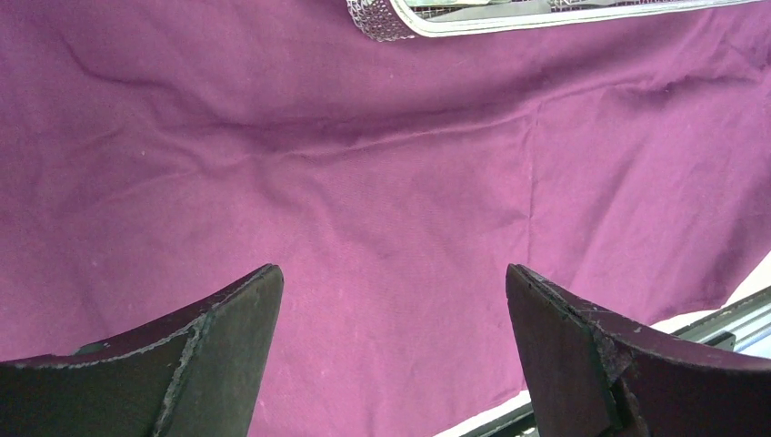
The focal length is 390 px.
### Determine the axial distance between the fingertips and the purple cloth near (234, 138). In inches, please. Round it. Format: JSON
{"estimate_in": 4}

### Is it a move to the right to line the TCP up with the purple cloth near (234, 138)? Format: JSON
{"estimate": false}

